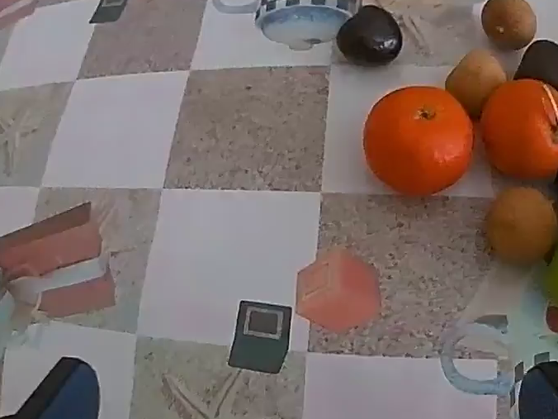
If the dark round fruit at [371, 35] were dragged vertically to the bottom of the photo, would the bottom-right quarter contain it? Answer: Yes
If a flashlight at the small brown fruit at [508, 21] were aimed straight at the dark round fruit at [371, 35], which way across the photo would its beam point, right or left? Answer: Left
